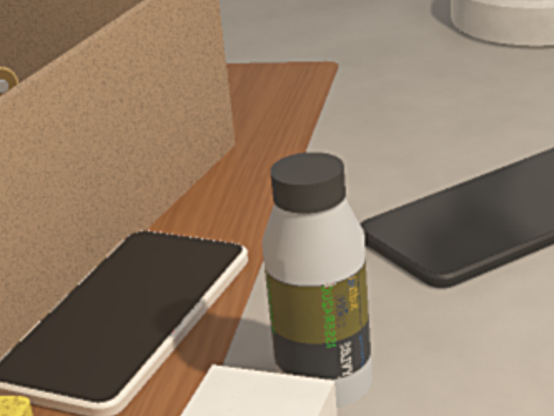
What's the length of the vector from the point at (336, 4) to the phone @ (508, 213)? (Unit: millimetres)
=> 396 mm.
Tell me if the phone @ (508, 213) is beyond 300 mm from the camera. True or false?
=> True.
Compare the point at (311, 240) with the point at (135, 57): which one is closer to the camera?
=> The point at (311, 240).
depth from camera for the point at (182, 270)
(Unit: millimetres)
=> 628 mm.
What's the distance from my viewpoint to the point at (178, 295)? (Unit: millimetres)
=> 606 mm.
